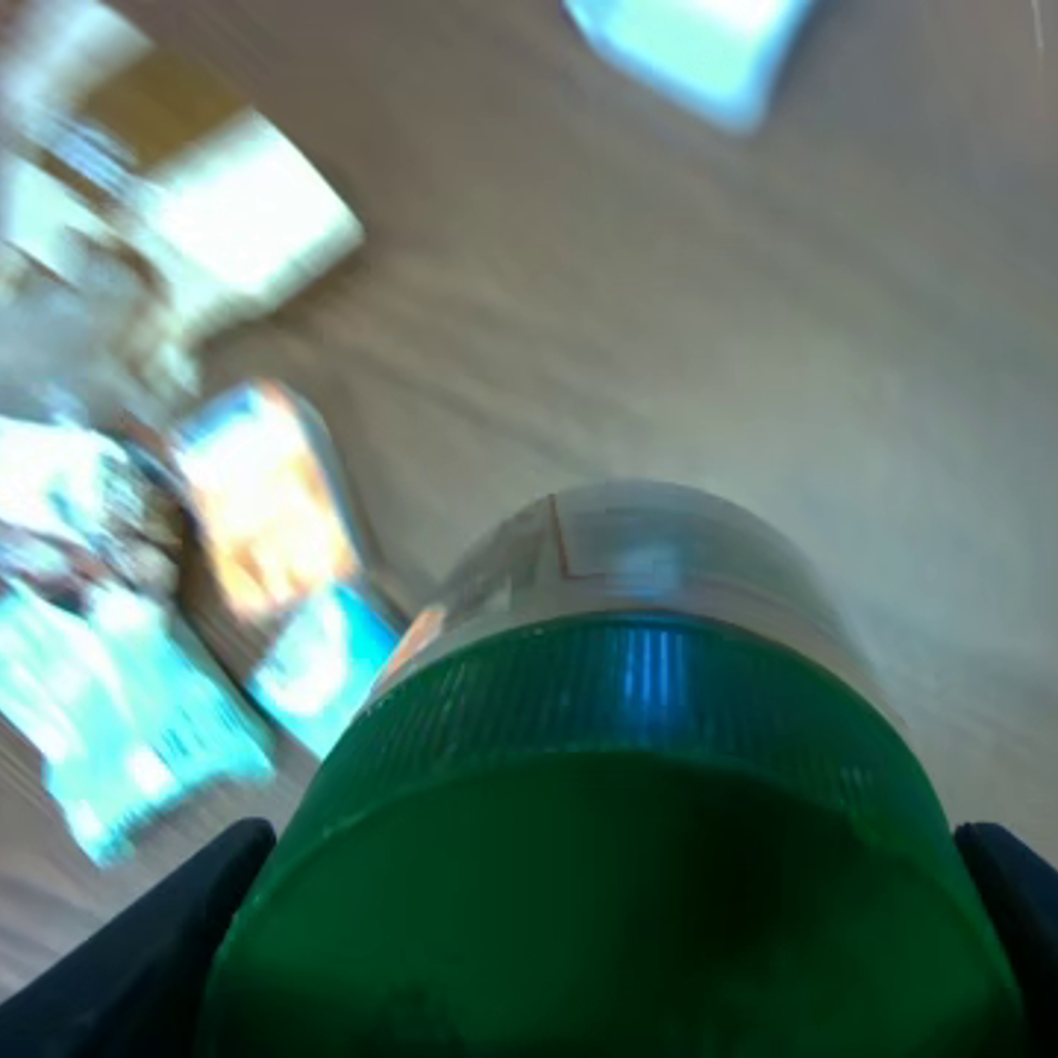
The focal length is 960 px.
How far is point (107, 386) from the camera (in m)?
0.337
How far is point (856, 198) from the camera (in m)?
0.374
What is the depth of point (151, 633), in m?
0.337
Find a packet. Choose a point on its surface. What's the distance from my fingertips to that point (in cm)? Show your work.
Where the fingertips would meet: pixel (642, 875), depth ≈ 9.5 cm
Packet: pixel (107, 686), depth ≈ 33.7 cm
Ahead = object depth - fingertip depth = 33.7 - 9.5 = 24.2 cm
Right of the fingertips ≈ -19.1 cm
Down from the fingertips ≈ 2.2 cm
Distance = √(ahead² + right² + down²) = √(24.2² + (-19.1)² + 2.2²) = 30.9 cm
